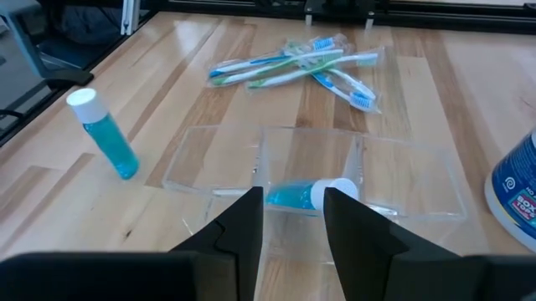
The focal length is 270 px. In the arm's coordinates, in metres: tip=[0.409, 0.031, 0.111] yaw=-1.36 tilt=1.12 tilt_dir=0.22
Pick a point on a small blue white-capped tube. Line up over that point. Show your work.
Small blue white-capped tube: at (306, 196)
Where the gripper would land: (285, 292)
Gap right in the image ≈ 0.010 m
Gap up in the image ≈ 0.024 m
Image right, in the arm's axes = (cos(yaw), sin(yaw)) = (cos(-1.36), sin(-1.36)) = (0.209, -0.978)
Image up, in the arm's axes = (-sin(yaw), cos(yaw)) = (0.978, 0.209)
Move = gap right · image right + gap up · image up = 0.010 · (0.209, -0.978) + 0.024 · (0.978, 0.209) = (0.026, -0.005) m
Goal = tip + move = (0.409, 0.031) + (0.026, -0.005) = (0.435, 0.026) m
Length of the move = √(0.026² + (-0.005)²) = 0.026 m
Lined up already (within 0.02 m)? 0.026 ≥ 0.02, so no
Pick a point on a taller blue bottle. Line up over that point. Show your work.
Taller blue bottle: at (104, 135)
Where the gripper would land: (285, 292)
Gap right in the image ≈ -0.154 m
Gap up in the image ≈ 0.109 m
Image right, in the arm's axes = (cos(yaw), sin(yaw)) = (cos(-1.36), sin(-1.36)) = (0.209, -0.978)
Image up, in the arm's axes = (-sin(yaw), cos(yaw)) = (0.978, 0.209)
Move = gap right · image right + gap up · image up = -0.154 · (0.209, -0.978) + 0.109 · (0.978, 0.209) = (0.074, 0.173) m
Goal = tip + move = (0.409, 0.031) + (0.074, 0.173) = (0.483, 0.204) m
Length of the move = √(0.074² + 0.173²) = 0.188 m
Lined up already (within 0.02 m)? 0.188 ≥ 0.02, so no
